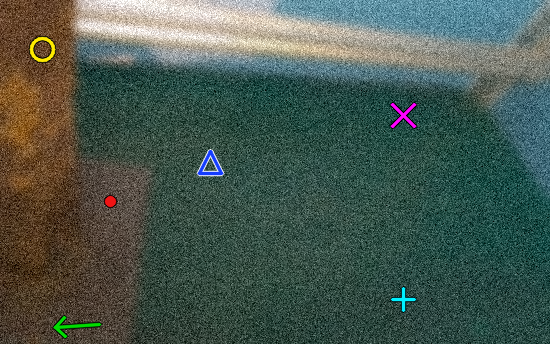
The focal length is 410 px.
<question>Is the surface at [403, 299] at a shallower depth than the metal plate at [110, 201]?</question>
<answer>No.</answer>
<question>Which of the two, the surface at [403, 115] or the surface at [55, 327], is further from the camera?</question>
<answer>The surface at [403, 115].</answer>
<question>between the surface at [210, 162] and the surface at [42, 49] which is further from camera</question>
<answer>The surface at [210, 162].</answer>
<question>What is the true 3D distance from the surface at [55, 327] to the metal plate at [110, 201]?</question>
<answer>95 mm.</answer>
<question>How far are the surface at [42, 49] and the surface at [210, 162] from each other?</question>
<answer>252 mm.</answer>
